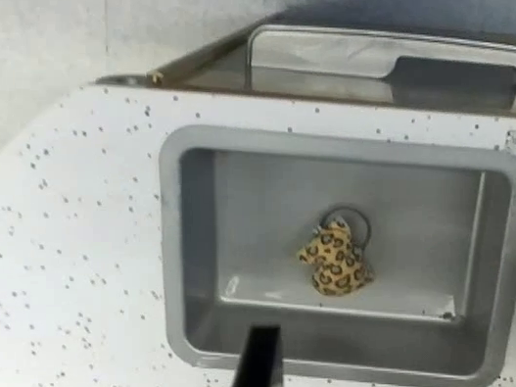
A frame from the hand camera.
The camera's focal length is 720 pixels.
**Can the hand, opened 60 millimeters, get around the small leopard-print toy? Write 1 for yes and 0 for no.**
1

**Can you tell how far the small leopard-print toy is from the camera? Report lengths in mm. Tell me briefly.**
Depth: 602 millimeters.

